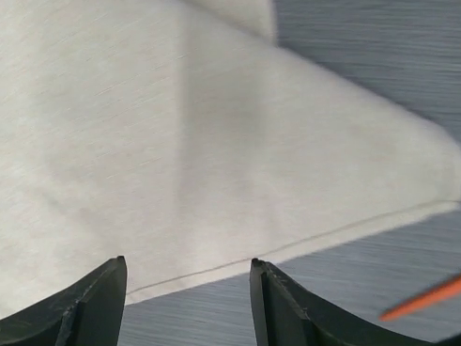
To center the gripper on the utensil at pixel (443, 291), go left or right?
Answer: Right.
